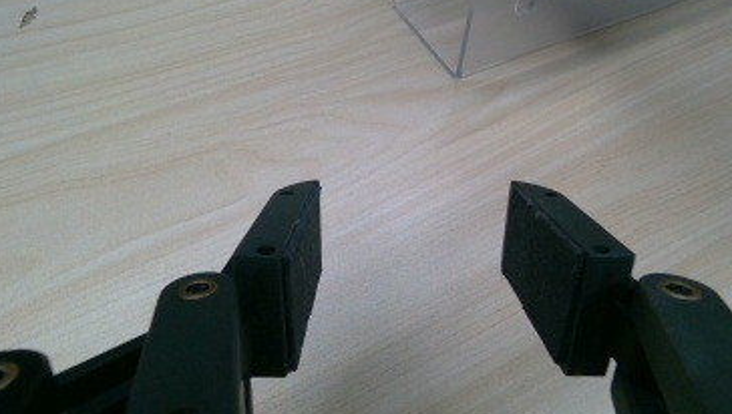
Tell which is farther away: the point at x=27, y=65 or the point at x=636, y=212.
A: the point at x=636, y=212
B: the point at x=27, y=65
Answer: B: the point at x=27, y=65
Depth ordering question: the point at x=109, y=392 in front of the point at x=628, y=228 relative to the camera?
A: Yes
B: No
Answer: A: Yes
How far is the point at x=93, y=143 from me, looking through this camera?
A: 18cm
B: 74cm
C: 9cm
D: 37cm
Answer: A: 18cm
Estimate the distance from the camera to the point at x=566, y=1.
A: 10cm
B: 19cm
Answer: B: 19cm
